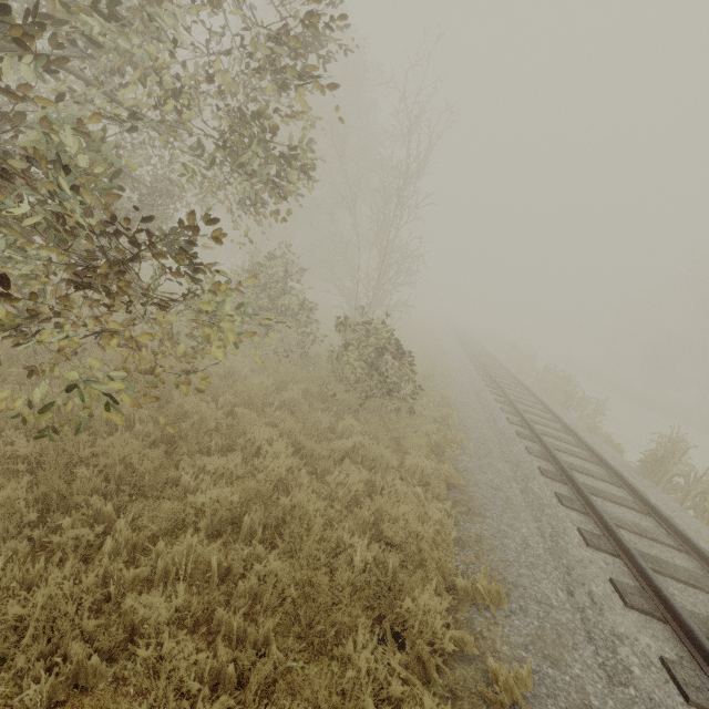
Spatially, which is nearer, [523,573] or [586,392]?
[523,573]

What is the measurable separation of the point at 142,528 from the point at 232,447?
5.96 ft

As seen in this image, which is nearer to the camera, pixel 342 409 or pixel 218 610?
pixel 218 610

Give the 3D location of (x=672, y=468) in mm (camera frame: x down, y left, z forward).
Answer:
(3013, -8451, 9406)

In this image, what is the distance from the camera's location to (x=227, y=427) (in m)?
5.68

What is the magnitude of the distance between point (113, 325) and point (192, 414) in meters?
2.68

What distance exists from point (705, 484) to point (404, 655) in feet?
34.2

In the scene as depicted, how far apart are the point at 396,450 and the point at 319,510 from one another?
3277 millimetres

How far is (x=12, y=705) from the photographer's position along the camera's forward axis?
2.35 metres

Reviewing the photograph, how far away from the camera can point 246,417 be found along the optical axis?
5.68 meters

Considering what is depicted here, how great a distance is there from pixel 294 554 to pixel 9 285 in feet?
11.9

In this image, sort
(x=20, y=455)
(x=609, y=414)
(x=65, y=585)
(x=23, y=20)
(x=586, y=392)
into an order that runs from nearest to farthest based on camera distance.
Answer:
1. (x=65, y=585)
2. (x=23, y=20)
3. (x=20, y=455)
4. (x=609, y=414)
5. (x=586, y=392)

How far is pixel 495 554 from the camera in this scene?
14.9 feet

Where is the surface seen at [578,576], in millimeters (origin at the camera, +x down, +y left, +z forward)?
(2758, -2786, 4402)

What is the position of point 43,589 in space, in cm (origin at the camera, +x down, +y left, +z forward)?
(163, 216, 246)

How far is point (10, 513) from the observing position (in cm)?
336

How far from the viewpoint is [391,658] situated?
3104mm

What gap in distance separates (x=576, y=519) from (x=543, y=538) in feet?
3.31

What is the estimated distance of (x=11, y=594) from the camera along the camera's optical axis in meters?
2.67

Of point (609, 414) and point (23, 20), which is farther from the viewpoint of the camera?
point (609, 414)

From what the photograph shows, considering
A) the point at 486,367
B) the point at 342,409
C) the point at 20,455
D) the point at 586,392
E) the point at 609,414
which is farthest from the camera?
the point at 586,392

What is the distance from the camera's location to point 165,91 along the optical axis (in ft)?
13.8

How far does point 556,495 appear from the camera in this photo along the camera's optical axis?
245 inches
